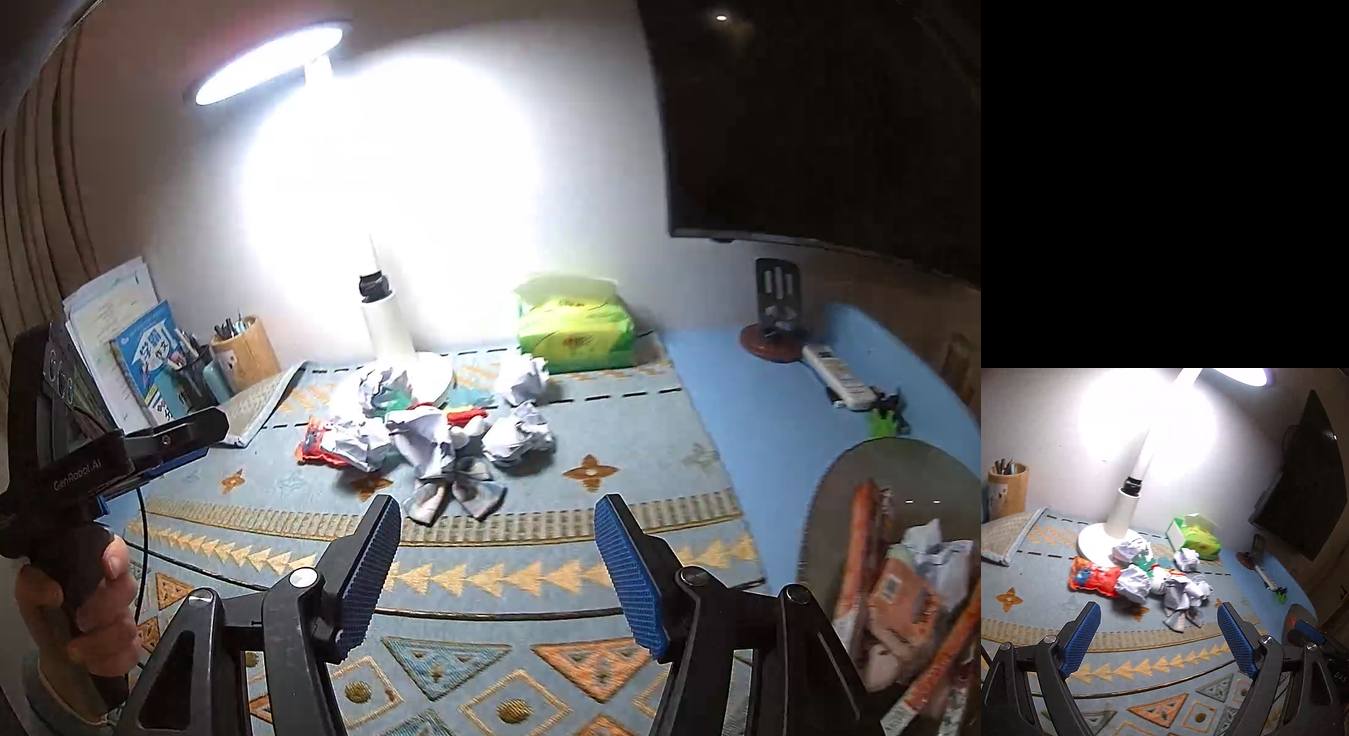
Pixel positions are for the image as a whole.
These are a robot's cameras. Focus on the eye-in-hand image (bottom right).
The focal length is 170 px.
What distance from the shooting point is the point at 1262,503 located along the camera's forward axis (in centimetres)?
40.7

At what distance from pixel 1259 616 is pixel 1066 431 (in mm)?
624

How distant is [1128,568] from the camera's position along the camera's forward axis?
23.8 cm

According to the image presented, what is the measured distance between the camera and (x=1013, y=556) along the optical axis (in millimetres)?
213

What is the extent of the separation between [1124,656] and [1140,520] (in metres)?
0.335

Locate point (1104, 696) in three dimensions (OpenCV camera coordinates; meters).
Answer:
(-0.066, 0.163, 0.137)

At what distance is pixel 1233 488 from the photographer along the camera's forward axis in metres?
0.465

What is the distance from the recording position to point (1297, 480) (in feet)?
1.242

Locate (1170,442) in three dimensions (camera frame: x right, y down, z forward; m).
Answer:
(0.015, -0.244, 0.335)

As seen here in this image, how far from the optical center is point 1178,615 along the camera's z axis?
274 mm

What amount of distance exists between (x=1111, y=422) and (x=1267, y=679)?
41.0 centimetres

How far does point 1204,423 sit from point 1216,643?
0.465 metres

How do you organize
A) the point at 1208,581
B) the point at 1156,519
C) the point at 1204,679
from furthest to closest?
1. the point at 1156,519
2. the point at 1208,581
3. the point at 1204,679

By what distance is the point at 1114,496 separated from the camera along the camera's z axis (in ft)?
1.244

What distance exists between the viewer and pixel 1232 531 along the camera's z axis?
0.586 meters

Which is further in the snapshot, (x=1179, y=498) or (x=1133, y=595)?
(x=1179, y=498)

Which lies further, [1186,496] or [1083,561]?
[1186,496]
